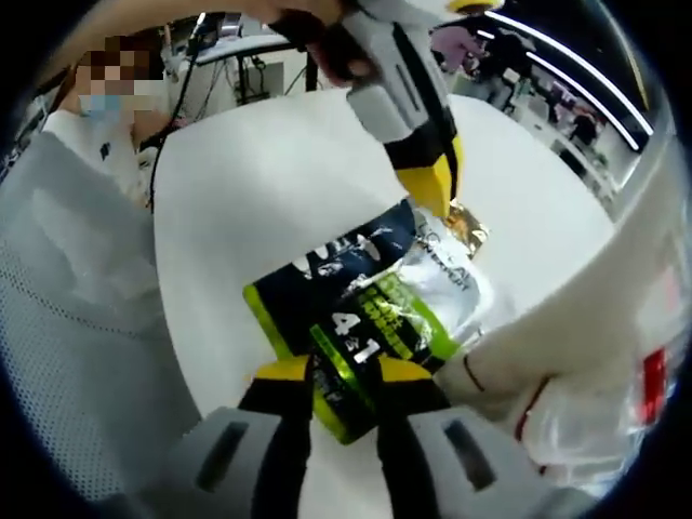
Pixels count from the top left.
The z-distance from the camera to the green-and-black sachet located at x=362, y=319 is 13.5 cm.
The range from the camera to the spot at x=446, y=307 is 14.5 cm.
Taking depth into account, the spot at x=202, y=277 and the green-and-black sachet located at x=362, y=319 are 11.6 cm apart.
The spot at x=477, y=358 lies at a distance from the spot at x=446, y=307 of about 5.8 cm.
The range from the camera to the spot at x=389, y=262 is 15.9 cm.
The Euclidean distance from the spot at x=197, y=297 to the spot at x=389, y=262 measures 13.9 cm.
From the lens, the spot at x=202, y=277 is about 14.2 cm away.
